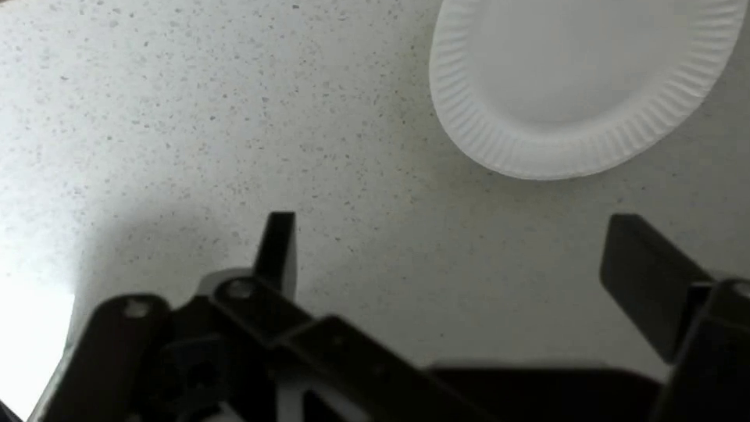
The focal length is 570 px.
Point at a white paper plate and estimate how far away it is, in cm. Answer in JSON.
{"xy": [579, 47], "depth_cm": 40.3}
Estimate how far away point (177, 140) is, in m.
0.408
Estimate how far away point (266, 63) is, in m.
0.384
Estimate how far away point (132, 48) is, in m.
0.368
